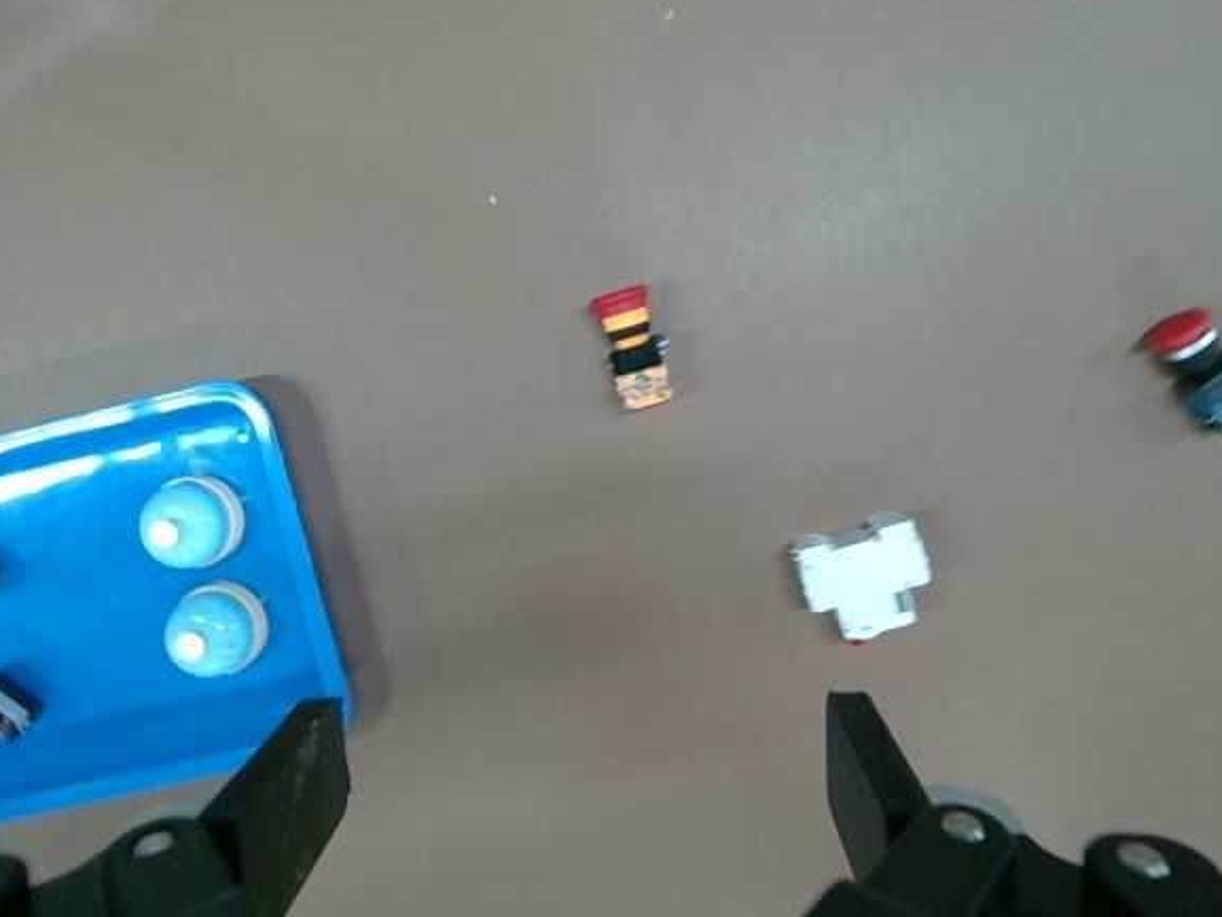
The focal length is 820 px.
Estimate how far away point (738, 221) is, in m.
0.54
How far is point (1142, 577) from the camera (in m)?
0.55
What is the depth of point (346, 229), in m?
0.56
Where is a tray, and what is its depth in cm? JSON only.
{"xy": [73, 615], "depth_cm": 59.2}
